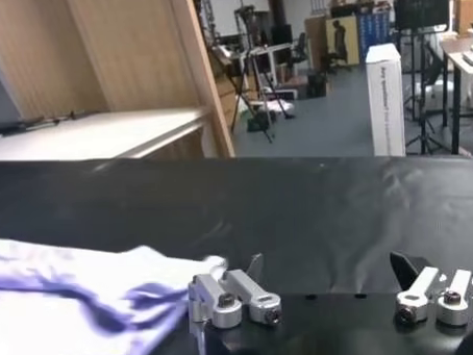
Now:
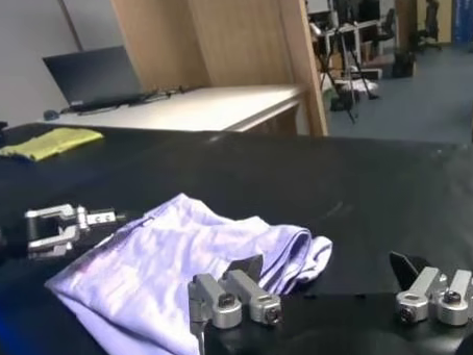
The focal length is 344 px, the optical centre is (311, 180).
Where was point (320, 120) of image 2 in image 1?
[226, 141]
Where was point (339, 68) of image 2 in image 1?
[254, 89]
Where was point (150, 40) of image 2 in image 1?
[33, 62]
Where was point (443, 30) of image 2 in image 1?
[351, 53]
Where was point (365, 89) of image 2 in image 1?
[280, 109]
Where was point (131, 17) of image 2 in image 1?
[6, 36]
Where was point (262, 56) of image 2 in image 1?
[163, 79]
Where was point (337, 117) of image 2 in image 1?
[253, 137]
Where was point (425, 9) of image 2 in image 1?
[333, 34]
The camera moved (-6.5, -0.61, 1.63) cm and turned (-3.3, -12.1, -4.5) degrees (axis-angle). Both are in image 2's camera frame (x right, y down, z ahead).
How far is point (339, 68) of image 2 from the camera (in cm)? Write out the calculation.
Same point in image 1: (254, 89)
Lens distortion: small
With the camera's turn undone = (254, 89) rotated by (3.3, 12.1, 4.5) degrees = (335, 67)
Shift in x = 335 − 339 = -4 px, too small to triangulate
Depth by eye ≈ 466.8 cm
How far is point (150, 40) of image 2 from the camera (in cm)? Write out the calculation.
Same point in image 1: (33, 62)
Lens distortion: small
With the camera's turn undone = (33, 62) rotated by (3.3, 12.1, 4.5) degrees = (142, 39)
Shift in x = 142 − 150 = -8 px, too small to triangulate
Depth by eye ≈ 207.6 cm
